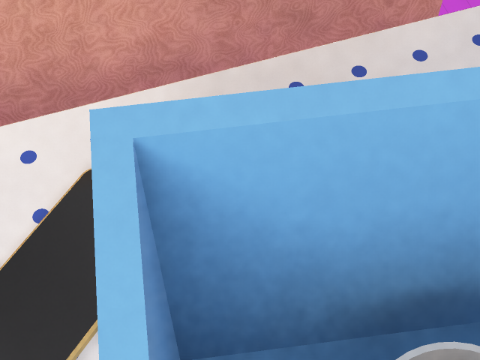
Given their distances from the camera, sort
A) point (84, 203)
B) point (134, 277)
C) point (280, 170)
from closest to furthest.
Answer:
point (134, 277), point (280, 170), point (84, 203)

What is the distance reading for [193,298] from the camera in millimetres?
373

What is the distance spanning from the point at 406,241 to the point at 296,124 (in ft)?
0.370

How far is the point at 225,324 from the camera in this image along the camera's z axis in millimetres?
406

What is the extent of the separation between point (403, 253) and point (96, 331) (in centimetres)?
19.0

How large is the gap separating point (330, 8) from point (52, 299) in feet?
1.370

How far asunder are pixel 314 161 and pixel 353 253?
8.3cm

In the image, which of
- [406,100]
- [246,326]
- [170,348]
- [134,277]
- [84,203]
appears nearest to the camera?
[134,277]

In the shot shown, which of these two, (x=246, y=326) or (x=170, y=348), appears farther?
(x=246, y=326)

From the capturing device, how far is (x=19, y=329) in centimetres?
44.8

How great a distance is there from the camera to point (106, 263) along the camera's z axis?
0.771 feet

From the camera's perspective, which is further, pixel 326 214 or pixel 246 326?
pixel 246 326

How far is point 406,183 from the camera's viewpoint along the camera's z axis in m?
0.308

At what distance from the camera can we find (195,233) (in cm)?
32.0

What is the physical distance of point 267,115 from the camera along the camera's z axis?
0.865ft

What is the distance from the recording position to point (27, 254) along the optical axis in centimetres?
47.3

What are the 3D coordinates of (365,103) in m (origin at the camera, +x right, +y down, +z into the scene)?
(0.042, -0.026, 0.266)

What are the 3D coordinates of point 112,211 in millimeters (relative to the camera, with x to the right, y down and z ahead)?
(-40, 10, 244)

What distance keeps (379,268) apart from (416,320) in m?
0.081

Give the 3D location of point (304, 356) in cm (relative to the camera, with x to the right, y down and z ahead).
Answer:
(3.6, 9.9, 44.4)

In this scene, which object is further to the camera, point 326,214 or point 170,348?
point 170,348

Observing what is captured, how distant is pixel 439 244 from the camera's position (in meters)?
0.359

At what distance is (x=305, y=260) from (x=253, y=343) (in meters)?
0.098
